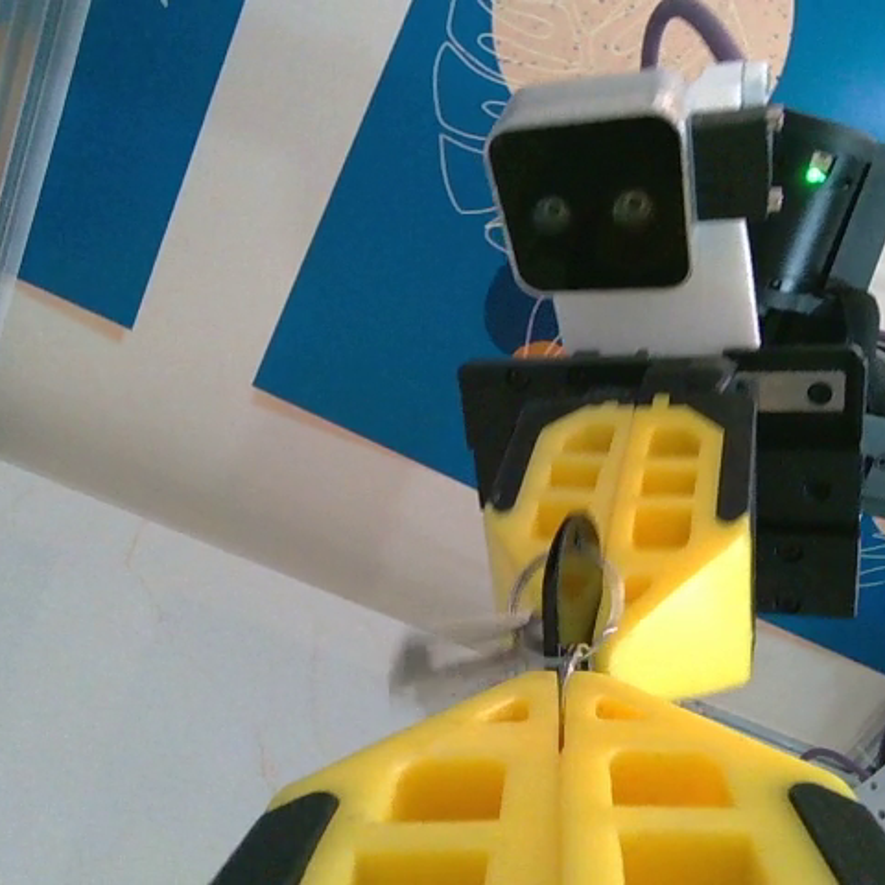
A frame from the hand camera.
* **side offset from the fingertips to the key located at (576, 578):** Right: 2 millimeters
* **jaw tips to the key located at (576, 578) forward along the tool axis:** 34 millimeters
